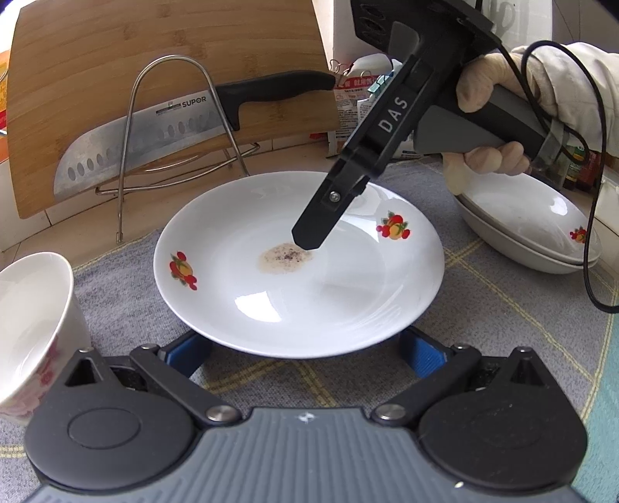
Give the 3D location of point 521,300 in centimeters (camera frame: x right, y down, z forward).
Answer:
(16.1, 3.2, 16.9)

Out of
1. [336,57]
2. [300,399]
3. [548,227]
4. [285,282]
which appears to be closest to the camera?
[300,399]

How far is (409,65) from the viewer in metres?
0.106

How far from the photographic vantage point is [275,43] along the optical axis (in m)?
0.246

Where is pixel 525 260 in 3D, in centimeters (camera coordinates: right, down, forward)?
(17.4, 0.2, 17.9)

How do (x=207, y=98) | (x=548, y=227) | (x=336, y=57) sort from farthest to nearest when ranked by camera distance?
(x=336, y=57) > (x=548, y=227) > (x=207, y=98)

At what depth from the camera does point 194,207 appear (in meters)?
0.202

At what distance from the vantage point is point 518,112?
0.437 feet

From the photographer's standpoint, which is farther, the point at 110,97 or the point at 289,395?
the point at 110,97

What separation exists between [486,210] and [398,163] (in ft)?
0.444

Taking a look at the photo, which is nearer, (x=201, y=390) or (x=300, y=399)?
(x=201, y=390)

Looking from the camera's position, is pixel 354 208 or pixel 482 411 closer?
pixel 482 411

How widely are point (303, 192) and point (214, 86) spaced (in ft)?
0.416

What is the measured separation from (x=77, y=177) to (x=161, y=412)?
23.6 centimetres

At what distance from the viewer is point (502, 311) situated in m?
0.163

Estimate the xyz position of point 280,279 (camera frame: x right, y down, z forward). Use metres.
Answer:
(-0.017, 0.013, 0.182)

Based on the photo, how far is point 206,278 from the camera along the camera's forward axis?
177 millimetres

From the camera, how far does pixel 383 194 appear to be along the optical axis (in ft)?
0.719

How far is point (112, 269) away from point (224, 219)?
102 millimetres

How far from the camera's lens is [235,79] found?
0.237 meters

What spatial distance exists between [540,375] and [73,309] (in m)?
0.193

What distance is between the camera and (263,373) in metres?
0.135

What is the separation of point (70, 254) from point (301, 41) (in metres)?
0.334
